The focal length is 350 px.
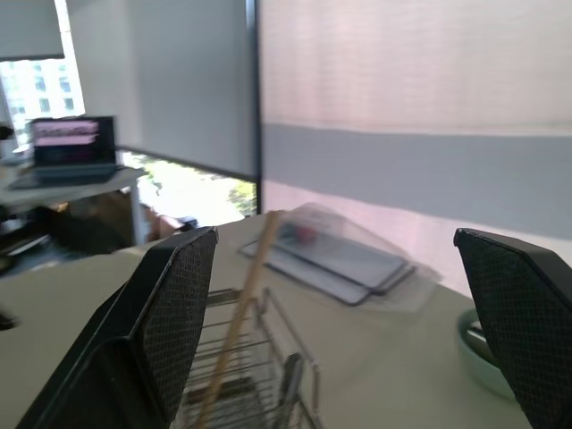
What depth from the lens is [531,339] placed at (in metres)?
0.071

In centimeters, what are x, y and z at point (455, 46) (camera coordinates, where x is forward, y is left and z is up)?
(68.3, -34.0, 32.9)

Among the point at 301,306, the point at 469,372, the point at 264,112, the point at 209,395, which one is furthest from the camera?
the point at 264,112

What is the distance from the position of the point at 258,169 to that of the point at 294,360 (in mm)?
1028

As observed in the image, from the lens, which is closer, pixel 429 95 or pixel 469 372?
pixel 469 372

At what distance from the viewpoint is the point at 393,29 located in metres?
0.765

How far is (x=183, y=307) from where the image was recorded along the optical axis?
7.9 centimetres

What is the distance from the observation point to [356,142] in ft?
2.996

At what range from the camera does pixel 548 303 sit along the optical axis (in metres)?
0.067

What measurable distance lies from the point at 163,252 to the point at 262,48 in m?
1.140

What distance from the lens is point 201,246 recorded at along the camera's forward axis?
92mm

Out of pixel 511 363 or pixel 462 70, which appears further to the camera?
pixel 462 70

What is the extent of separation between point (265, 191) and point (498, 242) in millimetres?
1182

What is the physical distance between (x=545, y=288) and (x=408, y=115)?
31.19 inches

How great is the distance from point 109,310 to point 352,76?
0.910 m

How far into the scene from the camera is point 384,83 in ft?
2.664

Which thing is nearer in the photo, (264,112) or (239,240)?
(239,240)

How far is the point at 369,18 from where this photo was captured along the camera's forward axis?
0.800m

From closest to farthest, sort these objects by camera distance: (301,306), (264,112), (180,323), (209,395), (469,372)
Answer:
(180,323)
(209,395)
(469,372)
(301,306)
(264,112)

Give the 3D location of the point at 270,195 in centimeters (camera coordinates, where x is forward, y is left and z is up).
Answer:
(124.4, 4.0, 6.9)

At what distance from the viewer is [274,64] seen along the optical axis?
3.501ft

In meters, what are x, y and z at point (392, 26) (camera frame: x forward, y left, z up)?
(0.765, -0.243, 0.413)

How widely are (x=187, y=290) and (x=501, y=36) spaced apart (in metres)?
0.763
